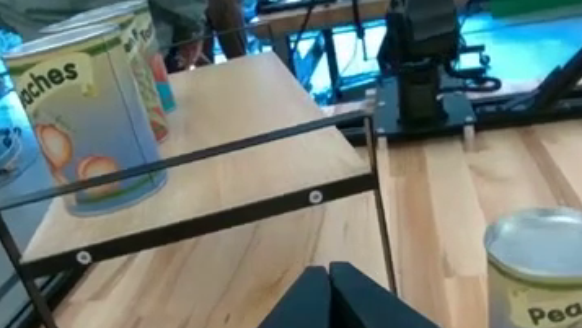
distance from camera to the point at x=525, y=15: 3.64 m
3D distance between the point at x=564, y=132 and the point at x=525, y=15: 3.41 m
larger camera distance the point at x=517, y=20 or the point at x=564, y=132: the point at x=517, y=20
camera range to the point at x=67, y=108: 0.28 m
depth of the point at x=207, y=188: 0.31 m
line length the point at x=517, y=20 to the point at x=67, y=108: 3.87 m
